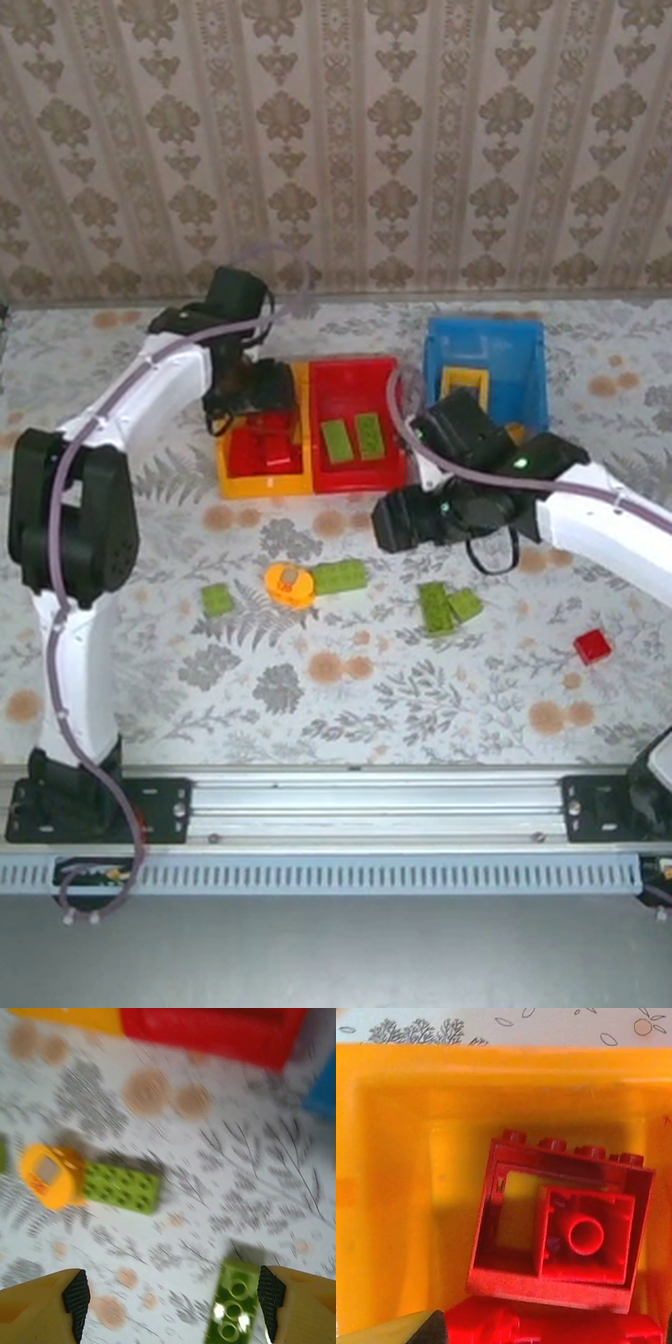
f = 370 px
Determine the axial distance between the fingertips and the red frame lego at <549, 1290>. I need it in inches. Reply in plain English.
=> 1.6 inches.
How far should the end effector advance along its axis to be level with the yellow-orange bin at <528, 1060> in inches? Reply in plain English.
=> About 1.1 inches along the axis.
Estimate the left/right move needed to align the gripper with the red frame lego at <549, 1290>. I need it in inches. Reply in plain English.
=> 0.1 inches to the left to line up with the red frame lego at <549, 1290>.
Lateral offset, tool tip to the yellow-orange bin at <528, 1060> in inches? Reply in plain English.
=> For the yellow-orange bin at <528, 1060>: 0.3 inches to the left.
